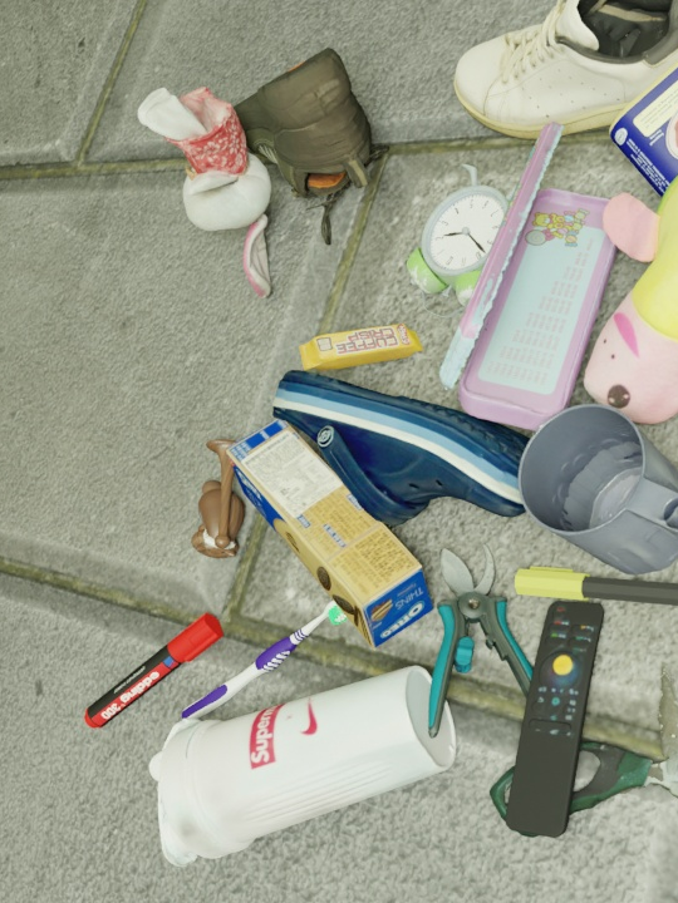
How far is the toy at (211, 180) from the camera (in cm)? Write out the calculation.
Edges: (160, 87), (265, 296)
Physical size across the view ≈ 20.4 cm
Size in the image = sqrt((265 - 160)^2 + (296 - 87)^2) = 234 px
Focal length ≈ 1150 px
Depth = focal length * physical size / size in the image = 1150 * 20.4 / 234 = 100.3 cm
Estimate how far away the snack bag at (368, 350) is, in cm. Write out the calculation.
Edges: (300, 356), (419, 339)
Physical size across the view ≈ 9.6 cm
Size in the image = sqrt((419 - 300)^2 + (356 - 339)^2) = 120 px
Depth = focal length * physical size / size in the image = 1150 * 9.6 / 120 = 92.0 cm
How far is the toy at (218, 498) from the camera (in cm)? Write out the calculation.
Edges: (231, 440), (212, 557)
Physical size across the view ≈ 9.9 cm
Size in the image = sqrt((231 - 212)^2 + (557 - 440)^2) = 119 px
Depth = focal length * physical size / size in the image = 1150 * 9.9 / 119 = 95.7 cm
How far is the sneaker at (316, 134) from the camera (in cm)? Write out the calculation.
Edges: (238, 102), (331, 242)
Physical size across the view ≈ 14.9 cm
Size in the image = sqrt((331 - 238)^2 + (242 - 102)^2) = 168 px
Depth = focal length * physical size / size in the image = 1150 * 14.9 / 168 = 102.0 cm
